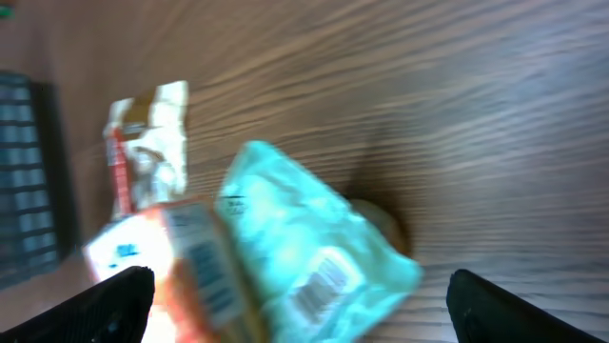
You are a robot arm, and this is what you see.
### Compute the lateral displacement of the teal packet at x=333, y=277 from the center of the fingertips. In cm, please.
right 1 centimetre

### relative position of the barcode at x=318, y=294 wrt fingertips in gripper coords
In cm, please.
right 1 centimetre / down 1 centimetre / forward 1 centimetre

